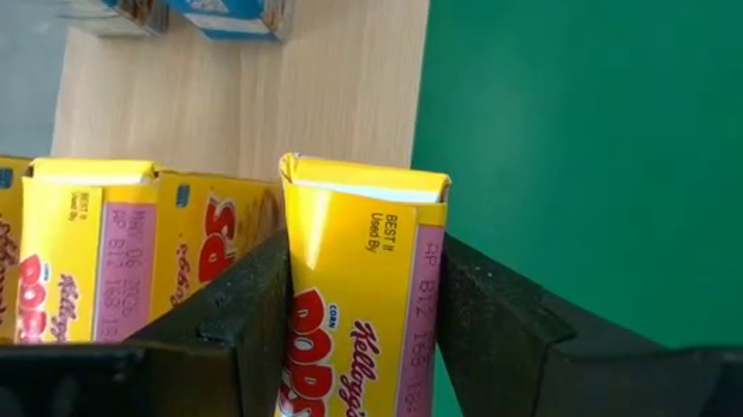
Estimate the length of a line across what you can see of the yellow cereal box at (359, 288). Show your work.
Real size: about 2.7 cm
Endpoints: (294, 287), (437, 290)
Size in the image = sqrt((437 - 294)^2 + (290 - 287)^2) = 143 px
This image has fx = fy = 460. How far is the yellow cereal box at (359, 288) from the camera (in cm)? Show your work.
Distance = focal length * real size / size in the image = 460 * 2.7 / 143 = 8.7 cm
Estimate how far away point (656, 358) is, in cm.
4.1
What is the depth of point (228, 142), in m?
0.24
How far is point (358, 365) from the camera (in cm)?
8.5
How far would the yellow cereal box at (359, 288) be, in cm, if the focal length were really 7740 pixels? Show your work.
Distance = focal length * real size / size in the image = 7740 * 2.7 / 143 = 146.1 cm
